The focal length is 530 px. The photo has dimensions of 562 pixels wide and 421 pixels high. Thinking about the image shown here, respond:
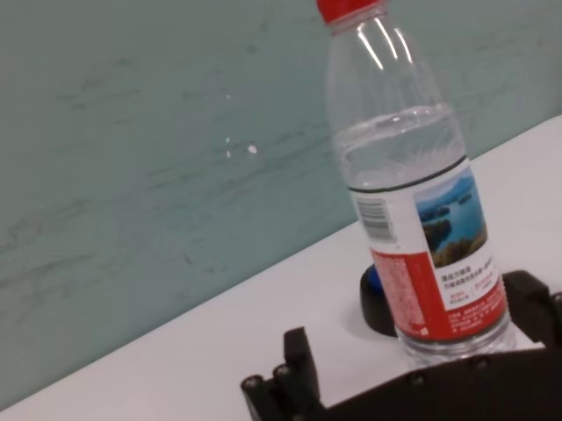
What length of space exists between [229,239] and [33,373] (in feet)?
0.704

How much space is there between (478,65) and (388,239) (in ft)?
1.584

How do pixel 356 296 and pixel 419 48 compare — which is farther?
pixel 419 48

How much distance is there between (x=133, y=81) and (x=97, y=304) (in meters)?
0.208

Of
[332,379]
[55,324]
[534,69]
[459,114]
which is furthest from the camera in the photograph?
[534,69]

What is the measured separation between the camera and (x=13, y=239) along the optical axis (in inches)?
17.86

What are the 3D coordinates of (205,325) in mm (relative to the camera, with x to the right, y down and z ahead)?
(-76, 97, 487)

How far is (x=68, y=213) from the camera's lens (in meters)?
0.471

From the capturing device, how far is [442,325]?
27.7 cm

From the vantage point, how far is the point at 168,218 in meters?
0.512

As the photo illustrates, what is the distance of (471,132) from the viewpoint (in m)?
0.675

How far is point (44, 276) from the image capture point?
46.8 centimetres

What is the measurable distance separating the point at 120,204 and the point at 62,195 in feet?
0.162

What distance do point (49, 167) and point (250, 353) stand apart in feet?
0.776

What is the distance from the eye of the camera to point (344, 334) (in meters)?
0.392

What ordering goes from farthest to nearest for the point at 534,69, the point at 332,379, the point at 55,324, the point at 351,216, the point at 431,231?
the point at 534,69
the point at 351,216
the point at 55,324
the point at 332,379
the point at 431,231

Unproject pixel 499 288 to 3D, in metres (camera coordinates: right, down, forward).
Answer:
(0.113, 0.036, 0.283)

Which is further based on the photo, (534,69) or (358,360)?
(534,69)

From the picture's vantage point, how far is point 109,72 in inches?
18.54

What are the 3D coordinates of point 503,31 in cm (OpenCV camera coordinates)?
(27.4, -24.1, 67.7)

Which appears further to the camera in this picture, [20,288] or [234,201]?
[234,201]

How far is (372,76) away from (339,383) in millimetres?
194

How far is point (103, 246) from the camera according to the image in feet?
1.600
